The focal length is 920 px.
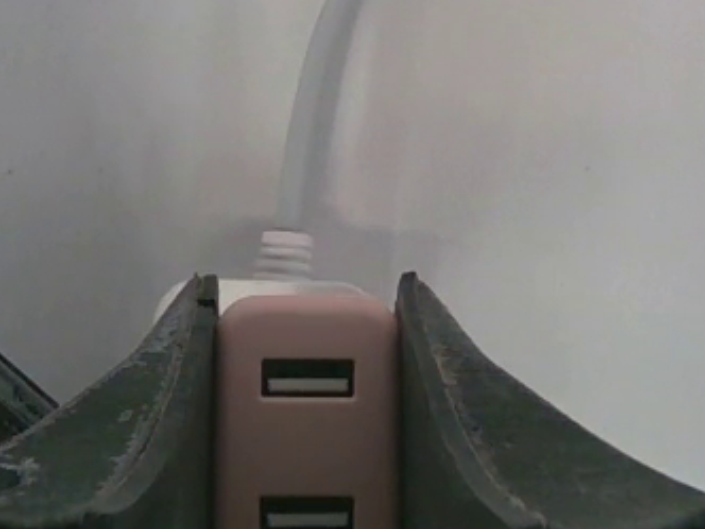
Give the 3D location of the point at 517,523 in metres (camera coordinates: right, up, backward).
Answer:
(0.010, -0.016, -0.059)

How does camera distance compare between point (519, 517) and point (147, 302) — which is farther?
point (147, 302)

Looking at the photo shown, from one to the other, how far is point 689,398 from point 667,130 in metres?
0.062

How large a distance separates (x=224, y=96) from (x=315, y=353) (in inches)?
4.75

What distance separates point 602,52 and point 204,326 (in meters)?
0.142

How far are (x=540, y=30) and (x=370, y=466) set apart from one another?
0.138 m

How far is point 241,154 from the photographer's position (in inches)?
8.89

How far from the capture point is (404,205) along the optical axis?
0.725ft

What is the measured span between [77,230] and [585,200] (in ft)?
0.407

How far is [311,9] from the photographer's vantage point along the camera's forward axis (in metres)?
0.228

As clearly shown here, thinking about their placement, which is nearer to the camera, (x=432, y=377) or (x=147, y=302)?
(x=432, y=377)

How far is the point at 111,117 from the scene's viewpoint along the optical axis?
0.754ft

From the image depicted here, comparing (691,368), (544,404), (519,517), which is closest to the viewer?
(519,517)

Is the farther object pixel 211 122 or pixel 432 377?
pixel 211 122

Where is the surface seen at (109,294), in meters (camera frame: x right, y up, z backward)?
(-0.060, -0.007, -0.225)

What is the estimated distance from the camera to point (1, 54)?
9.23 inches

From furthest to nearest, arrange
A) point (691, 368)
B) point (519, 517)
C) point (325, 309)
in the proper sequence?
point (691, 368)
point (325, 309)
point (519, 517)

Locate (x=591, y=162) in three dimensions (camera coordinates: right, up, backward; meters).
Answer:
(0.056, 0.024, -0.218)

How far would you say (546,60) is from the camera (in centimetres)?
22.2

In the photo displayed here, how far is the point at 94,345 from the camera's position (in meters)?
0.224

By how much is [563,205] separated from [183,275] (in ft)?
0.305

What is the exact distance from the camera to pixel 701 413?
0.690 feet

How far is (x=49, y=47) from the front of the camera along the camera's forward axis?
0.233 metres
